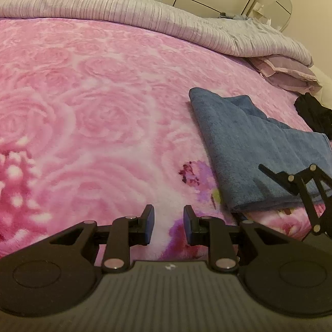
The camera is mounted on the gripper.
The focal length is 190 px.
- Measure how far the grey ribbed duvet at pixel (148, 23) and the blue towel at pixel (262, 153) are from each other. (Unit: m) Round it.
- 0.71m
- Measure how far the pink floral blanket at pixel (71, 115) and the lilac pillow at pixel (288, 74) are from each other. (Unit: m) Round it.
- 1.15m
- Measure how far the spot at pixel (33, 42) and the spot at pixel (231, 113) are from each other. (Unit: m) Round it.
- 0.53m
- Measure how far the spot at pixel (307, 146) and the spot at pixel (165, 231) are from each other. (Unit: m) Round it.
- 0.42m
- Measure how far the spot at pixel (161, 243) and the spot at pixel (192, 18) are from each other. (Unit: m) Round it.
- 0.98m
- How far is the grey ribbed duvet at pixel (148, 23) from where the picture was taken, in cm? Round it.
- 63cm
